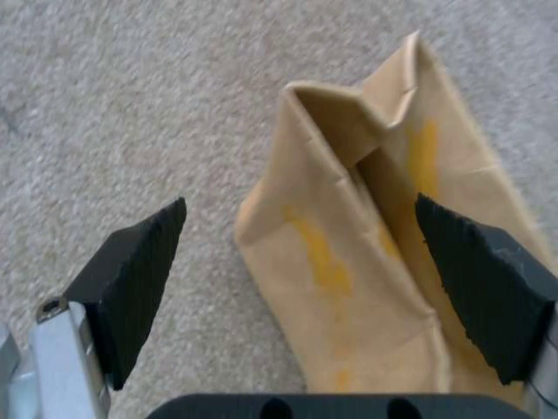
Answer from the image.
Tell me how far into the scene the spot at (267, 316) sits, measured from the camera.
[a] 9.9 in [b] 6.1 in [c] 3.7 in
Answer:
b
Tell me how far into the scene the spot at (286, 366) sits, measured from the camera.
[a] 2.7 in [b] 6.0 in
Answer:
b
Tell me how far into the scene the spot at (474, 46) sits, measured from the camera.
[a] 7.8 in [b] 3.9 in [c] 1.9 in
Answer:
a
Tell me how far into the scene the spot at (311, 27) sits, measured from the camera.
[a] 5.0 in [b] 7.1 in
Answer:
b
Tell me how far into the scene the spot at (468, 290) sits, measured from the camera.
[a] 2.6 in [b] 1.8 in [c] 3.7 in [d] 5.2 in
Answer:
c
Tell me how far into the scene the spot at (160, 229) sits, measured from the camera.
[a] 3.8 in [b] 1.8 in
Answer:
a
